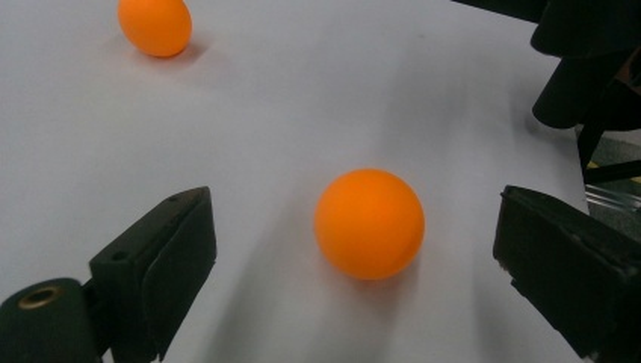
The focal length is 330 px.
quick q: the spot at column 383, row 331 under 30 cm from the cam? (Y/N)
Y
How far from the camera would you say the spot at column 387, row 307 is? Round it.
I'd say 13 cm.
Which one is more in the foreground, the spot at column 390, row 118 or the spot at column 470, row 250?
The spot at column 470, row 250.
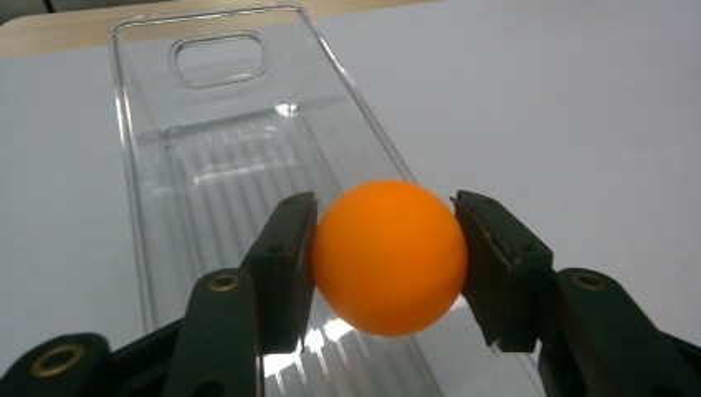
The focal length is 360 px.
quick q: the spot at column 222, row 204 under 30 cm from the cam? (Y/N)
Y
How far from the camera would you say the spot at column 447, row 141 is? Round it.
I'd say 26 cm.
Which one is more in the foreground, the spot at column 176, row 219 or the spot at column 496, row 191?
The spot at column 176, row 219.
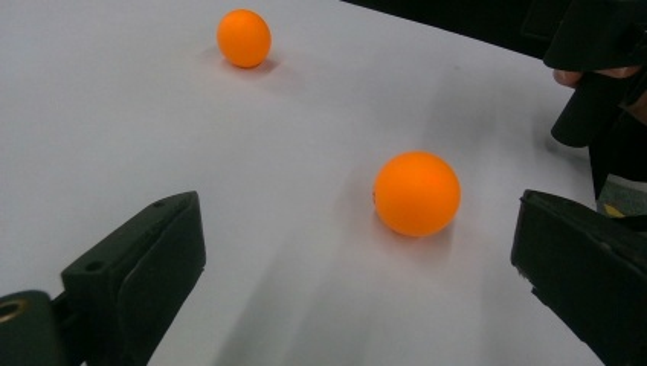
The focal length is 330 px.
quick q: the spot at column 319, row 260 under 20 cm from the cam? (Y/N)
Y
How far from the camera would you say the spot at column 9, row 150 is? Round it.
I'd say 17 cm.
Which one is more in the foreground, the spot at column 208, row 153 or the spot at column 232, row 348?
The spot at column 232, row 348.
